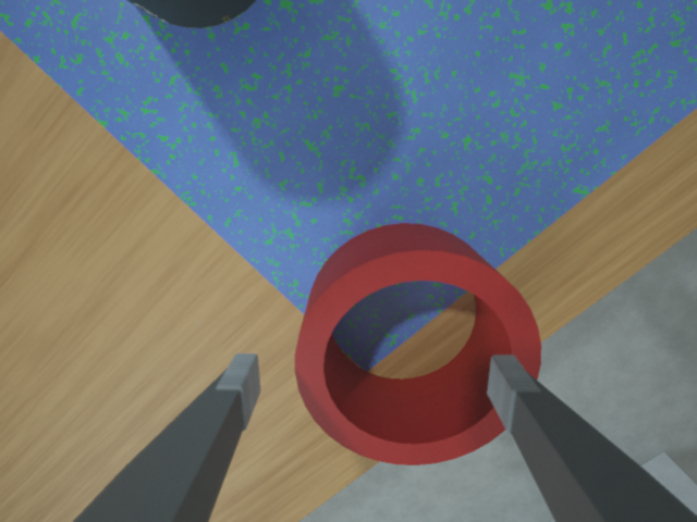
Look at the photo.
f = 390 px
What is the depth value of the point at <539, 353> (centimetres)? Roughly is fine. 16 centimetres
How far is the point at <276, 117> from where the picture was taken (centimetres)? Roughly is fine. 17 centimetres
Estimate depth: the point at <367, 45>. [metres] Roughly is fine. 0.17 metres
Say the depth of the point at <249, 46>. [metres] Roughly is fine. 0.17 metres
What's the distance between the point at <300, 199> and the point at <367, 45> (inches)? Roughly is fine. 3 inches
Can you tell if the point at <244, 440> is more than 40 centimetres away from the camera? no
